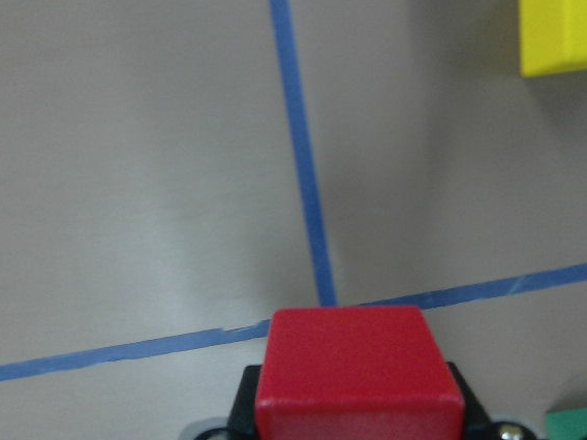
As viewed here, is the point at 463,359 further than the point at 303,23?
Yes

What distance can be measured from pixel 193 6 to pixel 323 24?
0.069m

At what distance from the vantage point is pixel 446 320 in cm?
27.8

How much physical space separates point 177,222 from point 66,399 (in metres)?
0.130

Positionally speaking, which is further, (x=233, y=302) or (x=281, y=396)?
(x=233, y=302)

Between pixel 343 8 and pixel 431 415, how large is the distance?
20.6 cm

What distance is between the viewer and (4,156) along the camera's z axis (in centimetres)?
27.0

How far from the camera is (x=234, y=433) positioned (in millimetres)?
114

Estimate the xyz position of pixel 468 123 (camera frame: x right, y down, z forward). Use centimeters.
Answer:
(9.5, -5.2, 25.5)

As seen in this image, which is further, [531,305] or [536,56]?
[531,305]

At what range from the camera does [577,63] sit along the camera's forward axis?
0.209 meters

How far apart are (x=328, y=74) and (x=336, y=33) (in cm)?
2.2

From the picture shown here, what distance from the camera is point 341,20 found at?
0.249m

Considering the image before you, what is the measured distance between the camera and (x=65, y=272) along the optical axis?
0.920 ft

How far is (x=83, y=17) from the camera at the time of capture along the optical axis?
0.836ft

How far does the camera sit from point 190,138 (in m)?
0.264

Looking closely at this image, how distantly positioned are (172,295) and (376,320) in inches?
6.68

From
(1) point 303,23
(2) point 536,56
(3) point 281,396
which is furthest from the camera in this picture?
(1) point 303,23

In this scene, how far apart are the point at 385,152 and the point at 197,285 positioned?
0.430ft

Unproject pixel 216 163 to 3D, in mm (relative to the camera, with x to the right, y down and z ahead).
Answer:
(-43, -31, 266)

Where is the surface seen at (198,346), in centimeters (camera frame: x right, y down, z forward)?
(-5.6, 7.5, 28.5)

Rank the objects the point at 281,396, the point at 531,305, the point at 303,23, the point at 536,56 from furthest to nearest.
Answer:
1. the point at 531,305
2. the point at 303,23
3. the point at 536,56
4. the point at 281,396

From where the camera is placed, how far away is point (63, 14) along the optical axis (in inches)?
10.04
